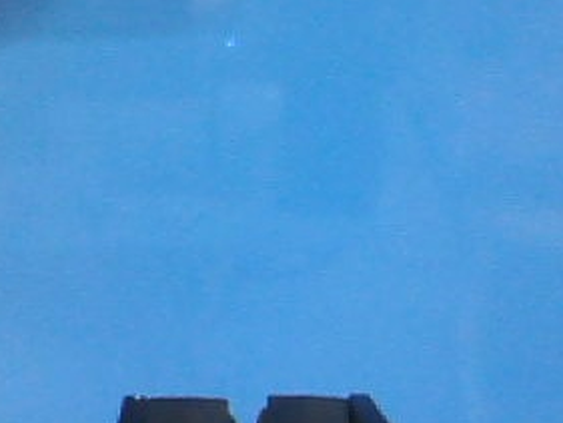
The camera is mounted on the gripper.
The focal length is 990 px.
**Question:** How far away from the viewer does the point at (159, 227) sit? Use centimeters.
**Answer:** About 36.2 centimeters.

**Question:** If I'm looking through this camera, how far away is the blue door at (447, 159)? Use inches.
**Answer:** About 13.8 inches.

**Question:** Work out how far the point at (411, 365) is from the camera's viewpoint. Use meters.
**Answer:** About 0.380 meters.

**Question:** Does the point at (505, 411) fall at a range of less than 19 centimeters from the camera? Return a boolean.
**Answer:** False

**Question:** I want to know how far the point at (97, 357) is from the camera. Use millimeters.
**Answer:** About 382 millimeters.

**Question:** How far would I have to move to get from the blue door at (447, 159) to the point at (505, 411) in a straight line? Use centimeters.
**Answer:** About 10.6 centimeters.

